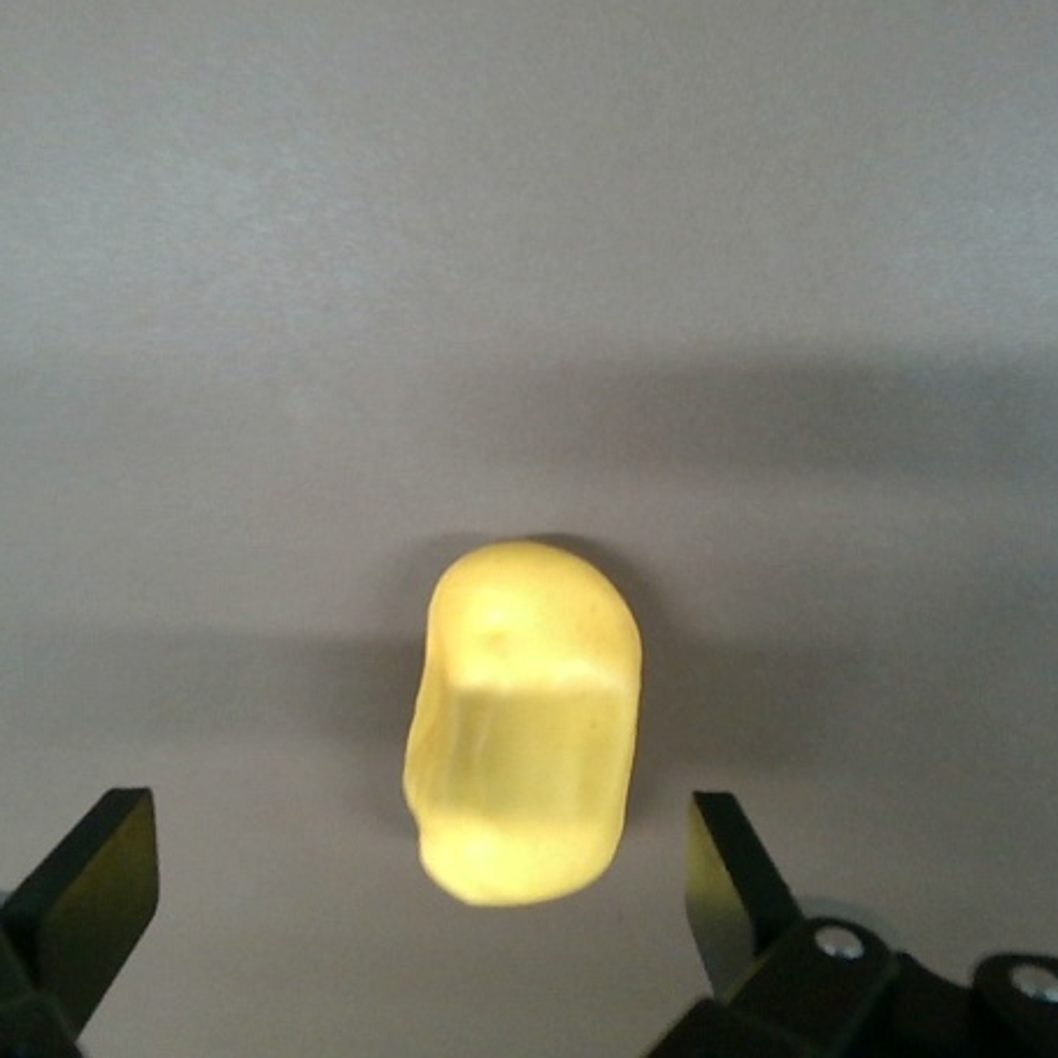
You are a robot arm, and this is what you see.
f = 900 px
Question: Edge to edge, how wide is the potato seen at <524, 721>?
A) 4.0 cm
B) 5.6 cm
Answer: B) 5.6 cm

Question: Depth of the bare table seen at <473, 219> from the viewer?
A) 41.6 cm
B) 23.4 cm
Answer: B) 23.4 cm

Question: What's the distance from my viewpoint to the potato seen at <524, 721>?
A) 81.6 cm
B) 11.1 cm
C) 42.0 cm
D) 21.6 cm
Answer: D) 21.6 cm

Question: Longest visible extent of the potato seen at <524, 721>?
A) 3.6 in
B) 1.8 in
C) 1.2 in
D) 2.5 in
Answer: A) 3.6 in

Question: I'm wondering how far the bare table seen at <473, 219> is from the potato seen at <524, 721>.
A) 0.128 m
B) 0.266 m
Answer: A) 0.128 m

